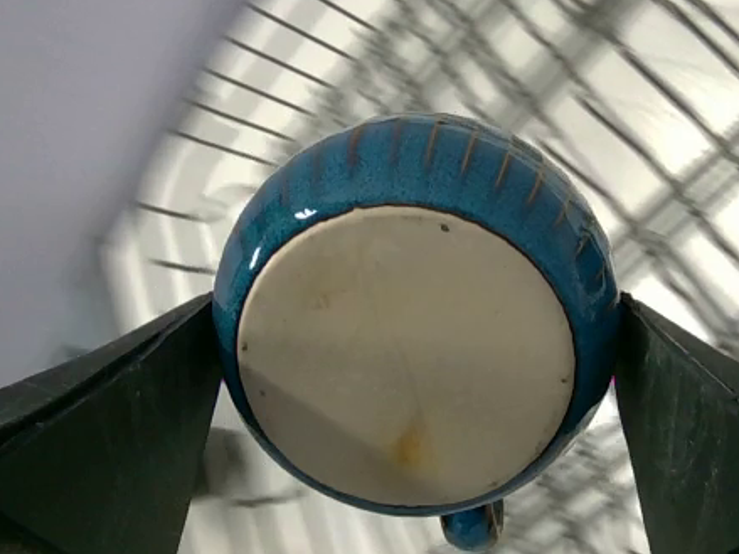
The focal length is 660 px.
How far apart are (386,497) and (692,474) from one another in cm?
5.8

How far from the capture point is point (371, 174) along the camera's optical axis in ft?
0.36

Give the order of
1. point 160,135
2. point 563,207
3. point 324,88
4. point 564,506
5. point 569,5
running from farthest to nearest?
point 160,135 → point 324,88 → point 569,5 → point 564,506 → point 563,207

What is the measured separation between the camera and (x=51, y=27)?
2.083 feet

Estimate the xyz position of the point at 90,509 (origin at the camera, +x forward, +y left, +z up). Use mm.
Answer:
(96, 38, -31)

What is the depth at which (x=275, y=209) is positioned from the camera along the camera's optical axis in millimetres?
116

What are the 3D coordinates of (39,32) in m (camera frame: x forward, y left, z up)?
(0.635, 0.306, 0.228)

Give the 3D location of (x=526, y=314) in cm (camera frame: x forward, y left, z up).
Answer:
(11.1, -2.7, -0.6)

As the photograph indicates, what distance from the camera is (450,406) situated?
120mm

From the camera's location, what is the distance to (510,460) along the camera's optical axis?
122 millimetres

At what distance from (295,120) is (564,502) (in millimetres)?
357

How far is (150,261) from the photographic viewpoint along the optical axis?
0.69m

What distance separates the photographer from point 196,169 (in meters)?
0.65

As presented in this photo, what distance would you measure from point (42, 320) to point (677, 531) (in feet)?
2.99

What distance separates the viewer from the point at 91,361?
11.0 centimetres

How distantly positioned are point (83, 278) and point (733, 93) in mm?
727

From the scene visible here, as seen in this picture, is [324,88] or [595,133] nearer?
[595,133]

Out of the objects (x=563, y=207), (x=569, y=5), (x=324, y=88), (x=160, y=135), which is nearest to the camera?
(x=563, y=207)

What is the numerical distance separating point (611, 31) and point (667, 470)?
0.30m

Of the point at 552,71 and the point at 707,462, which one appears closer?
the point at 707,462

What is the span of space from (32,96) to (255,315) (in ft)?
2.18

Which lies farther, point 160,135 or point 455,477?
point 160,135

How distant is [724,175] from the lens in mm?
287
